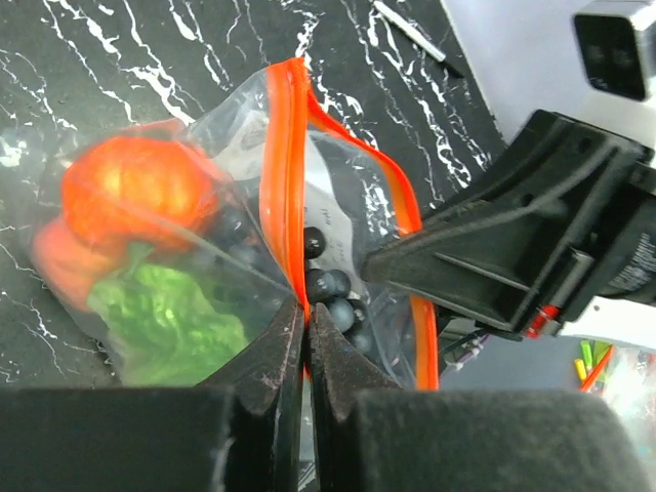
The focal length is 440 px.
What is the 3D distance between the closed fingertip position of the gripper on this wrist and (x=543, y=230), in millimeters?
126

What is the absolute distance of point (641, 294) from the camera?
0.767ft

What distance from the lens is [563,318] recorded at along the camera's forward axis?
0.703ft

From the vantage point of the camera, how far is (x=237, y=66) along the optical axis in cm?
41.8

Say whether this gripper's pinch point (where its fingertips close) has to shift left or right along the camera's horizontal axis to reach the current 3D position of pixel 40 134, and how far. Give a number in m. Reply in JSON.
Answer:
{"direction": "left", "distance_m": 0.209}

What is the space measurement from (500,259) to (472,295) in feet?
0.076

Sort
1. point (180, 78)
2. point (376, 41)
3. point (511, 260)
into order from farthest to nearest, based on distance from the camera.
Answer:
point (376, 41)
point (180, 78)
point (511, 260)

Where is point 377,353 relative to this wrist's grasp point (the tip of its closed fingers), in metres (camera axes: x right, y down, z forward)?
(0.034, 0.037, 0.090)

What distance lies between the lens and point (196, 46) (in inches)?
15.55

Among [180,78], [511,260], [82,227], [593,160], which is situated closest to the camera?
[593,160]

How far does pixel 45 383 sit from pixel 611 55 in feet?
1.340

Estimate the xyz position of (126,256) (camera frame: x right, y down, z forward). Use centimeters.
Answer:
(-12.4, 0.7, 26.8)

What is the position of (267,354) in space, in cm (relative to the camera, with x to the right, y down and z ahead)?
(-1.3, 2.3, 9.3)

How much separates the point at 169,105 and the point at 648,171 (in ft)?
1.132

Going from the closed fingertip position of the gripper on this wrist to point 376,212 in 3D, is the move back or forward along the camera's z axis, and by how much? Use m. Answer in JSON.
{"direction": "forward", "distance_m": 0.071}

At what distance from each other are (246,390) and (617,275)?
203mm

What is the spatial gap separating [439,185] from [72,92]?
0.420m

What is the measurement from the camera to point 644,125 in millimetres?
198

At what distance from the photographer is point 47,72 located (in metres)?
0.327

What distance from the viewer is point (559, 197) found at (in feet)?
0.662

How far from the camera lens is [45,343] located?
32.4 centimetres

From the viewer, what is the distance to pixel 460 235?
20.9 cm

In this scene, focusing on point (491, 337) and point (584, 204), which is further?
point (491, 337)

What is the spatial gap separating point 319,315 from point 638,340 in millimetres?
461

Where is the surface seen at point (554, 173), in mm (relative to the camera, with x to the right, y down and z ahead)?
(100, -32, 198)

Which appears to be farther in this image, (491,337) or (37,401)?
(491,337)

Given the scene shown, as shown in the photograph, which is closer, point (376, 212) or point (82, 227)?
point (376, 212)
